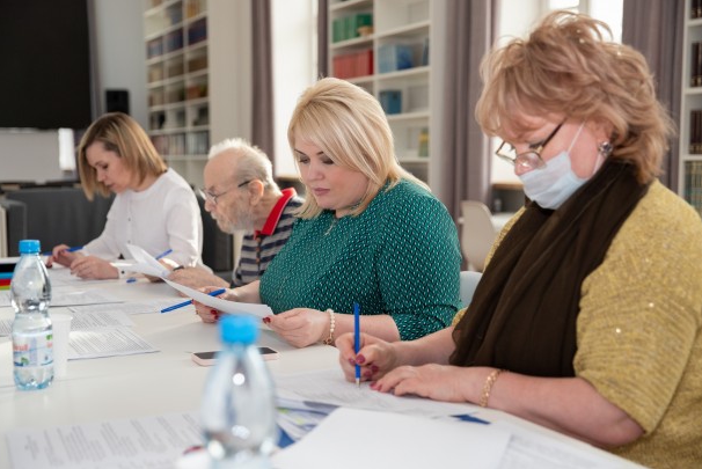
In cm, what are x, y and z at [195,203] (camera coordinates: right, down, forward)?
(-68, -14, 342)

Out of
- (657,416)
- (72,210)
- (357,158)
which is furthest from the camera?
(72,210)

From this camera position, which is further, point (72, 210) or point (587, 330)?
point (72, 210)

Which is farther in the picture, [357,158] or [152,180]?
[152,180]

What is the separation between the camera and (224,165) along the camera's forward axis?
2798 mm

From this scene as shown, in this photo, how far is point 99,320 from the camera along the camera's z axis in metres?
2.06

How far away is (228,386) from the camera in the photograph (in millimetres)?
697

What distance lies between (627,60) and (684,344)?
0.46 metres

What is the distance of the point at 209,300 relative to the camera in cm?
171

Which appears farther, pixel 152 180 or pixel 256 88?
pixel 256 88

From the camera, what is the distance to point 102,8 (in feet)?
29.8

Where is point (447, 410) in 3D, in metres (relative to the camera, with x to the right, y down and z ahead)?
(0.15, 0.27, 1.21)

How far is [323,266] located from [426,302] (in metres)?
0.29

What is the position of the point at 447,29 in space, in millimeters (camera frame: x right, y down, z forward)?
(670, -1421, 5474)

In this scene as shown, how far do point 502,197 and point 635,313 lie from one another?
4.52m

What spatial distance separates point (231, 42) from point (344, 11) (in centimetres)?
192

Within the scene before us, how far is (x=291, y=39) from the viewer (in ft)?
25.3

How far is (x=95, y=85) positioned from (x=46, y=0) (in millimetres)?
1616

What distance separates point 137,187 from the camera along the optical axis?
3549 millimetres

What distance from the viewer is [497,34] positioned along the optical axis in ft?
16.9

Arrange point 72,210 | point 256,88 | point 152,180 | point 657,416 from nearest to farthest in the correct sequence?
1. point 657,416
2. point 152,180
3. point 72,210
4. point 256,88

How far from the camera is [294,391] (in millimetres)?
1307

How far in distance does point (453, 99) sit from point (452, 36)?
0.43m
